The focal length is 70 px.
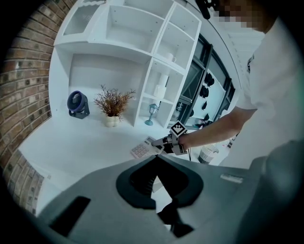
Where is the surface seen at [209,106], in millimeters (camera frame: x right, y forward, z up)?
(1696, 1822, 473)

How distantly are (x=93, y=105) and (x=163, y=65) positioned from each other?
72.7 centimetres

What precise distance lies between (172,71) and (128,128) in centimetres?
55.7

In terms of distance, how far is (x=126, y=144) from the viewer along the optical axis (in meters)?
0.37

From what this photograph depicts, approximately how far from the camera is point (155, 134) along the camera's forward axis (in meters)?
0.54

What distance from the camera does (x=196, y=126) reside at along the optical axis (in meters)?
2.03

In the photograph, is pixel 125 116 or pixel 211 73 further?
pixel 211 73

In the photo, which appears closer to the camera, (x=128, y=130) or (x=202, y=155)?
(x=128, y=130)

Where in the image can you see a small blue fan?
[77,103]

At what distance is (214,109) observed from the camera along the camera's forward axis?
2.05 meters

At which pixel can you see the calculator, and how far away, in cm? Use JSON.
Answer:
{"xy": [140, 149], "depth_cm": 35.2}

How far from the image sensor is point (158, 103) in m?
0.78

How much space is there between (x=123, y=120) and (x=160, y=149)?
0.39 m

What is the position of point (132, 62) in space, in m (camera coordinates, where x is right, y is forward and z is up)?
(-0.185, 0.530, 0.535)

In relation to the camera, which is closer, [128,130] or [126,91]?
[128,130]

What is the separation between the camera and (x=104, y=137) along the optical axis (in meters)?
0.35

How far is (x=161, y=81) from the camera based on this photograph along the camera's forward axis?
0.74 meters

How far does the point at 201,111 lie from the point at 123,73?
6.720 feet

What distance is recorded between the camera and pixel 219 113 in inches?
84.04
